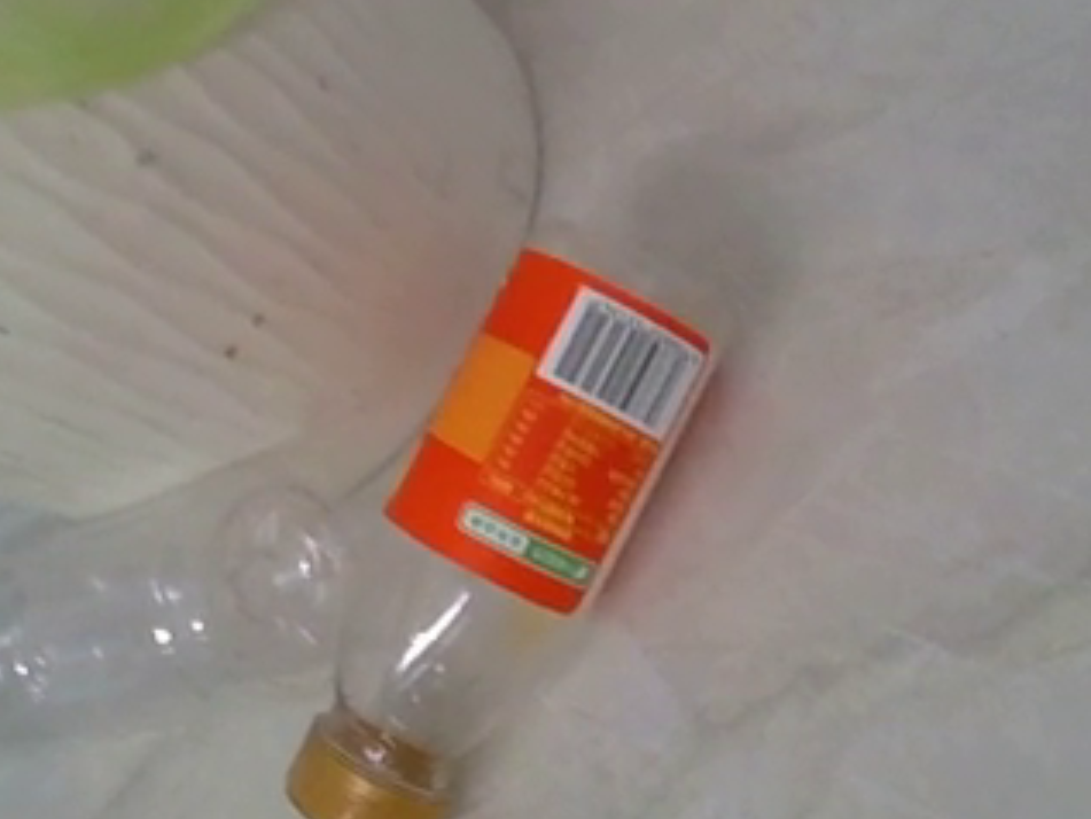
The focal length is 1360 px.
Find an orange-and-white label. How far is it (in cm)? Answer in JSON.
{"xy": [528, 476], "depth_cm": 31.5}
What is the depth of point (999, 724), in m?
0.29
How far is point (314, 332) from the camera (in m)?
0.36
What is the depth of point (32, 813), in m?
0.43
